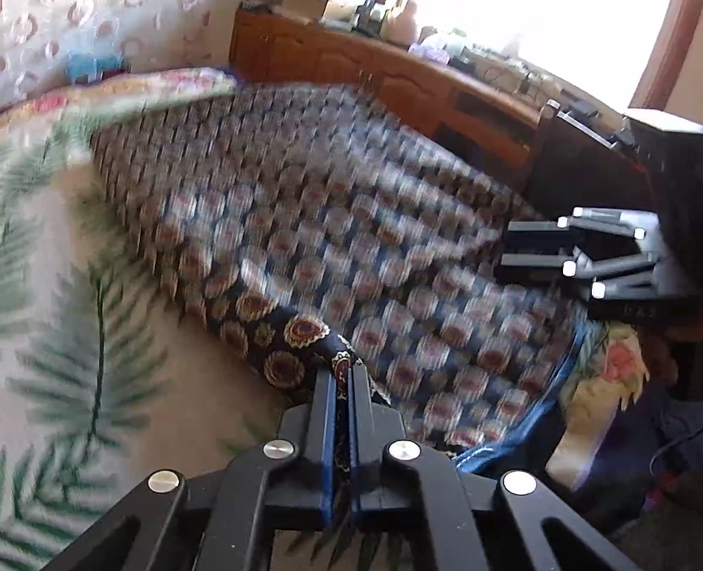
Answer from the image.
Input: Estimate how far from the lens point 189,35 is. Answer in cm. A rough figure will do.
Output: 159 cm.
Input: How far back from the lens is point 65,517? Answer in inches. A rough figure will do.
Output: 3 in.
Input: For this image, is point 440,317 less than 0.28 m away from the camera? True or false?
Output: True.
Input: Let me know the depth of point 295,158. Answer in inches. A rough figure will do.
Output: 10 in.
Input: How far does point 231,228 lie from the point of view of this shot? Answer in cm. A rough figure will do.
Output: 19 cm.
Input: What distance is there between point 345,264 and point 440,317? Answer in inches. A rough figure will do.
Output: 2 in.
